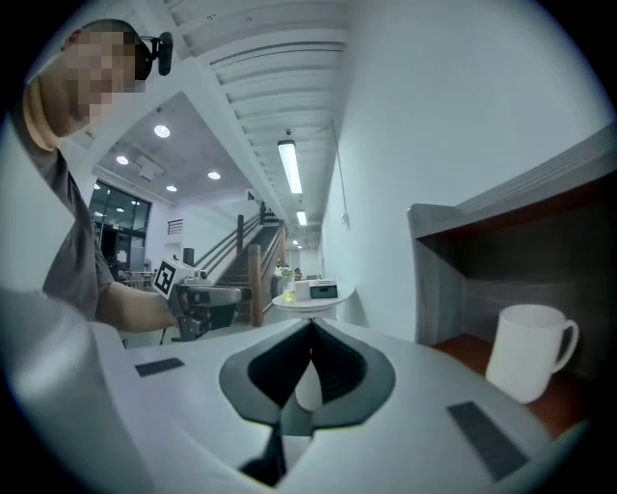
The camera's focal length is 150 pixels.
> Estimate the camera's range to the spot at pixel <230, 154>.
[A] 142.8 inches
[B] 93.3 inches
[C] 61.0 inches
[C]
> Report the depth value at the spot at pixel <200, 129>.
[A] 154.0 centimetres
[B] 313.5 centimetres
[B]
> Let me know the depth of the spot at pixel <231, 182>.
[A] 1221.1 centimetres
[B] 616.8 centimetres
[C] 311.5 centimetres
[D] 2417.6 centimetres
[B]
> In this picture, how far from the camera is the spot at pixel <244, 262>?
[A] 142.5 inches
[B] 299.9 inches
[A]
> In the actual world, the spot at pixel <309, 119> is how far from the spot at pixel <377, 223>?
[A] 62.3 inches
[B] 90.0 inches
[A]
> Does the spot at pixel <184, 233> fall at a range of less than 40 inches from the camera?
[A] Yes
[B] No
[B]
